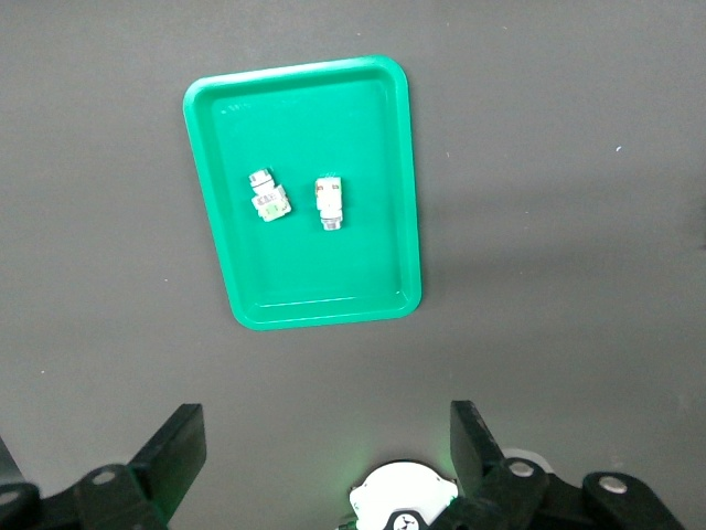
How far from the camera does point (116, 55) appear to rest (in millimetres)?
505

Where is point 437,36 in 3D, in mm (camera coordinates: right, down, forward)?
(93, -268, 490)

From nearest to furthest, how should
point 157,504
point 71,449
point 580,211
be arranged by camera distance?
1. point 157,504
2. point 580,211
3. point 71,449

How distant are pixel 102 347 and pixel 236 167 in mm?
364

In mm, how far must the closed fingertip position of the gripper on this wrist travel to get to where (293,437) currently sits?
600

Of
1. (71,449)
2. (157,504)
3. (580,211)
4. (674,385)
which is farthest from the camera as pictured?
(71,449)

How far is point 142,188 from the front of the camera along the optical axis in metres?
0.56

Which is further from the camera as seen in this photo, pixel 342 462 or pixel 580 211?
pixel 342 462

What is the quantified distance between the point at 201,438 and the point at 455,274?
0.49 metres

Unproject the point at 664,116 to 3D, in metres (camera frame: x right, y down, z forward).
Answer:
(0.374, -0.186, 0.514)

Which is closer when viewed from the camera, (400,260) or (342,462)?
(400,260)

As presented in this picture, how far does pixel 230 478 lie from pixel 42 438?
0.33 meters

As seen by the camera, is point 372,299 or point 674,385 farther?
point 674,385

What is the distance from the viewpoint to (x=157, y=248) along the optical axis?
59.5cm

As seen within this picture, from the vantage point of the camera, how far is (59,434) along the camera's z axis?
0.72m

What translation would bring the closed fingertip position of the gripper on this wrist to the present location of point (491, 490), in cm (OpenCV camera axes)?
(4.1, -1.2, -6.7)

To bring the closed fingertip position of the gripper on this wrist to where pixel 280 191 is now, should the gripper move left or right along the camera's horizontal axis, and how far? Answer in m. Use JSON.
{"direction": "left", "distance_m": 0.086}

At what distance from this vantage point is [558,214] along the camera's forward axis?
56.3 cm

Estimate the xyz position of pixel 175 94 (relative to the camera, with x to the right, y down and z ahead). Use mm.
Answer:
(-221, -214, 520)

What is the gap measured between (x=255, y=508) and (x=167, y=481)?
2.527ft

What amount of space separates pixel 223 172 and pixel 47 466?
0.64 m

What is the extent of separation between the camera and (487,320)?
0.62 meters

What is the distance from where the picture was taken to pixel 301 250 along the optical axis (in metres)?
0.59

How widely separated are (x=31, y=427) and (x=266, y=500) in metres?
0.42

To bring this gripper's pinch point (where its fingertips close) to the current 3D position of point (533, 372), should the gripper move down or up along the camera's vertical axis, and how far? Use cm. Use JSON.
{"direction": "down", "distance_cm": 9.6}

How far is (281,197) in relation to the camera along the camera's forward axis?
21.27 inches

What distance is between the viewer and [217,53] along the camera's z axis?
502mm
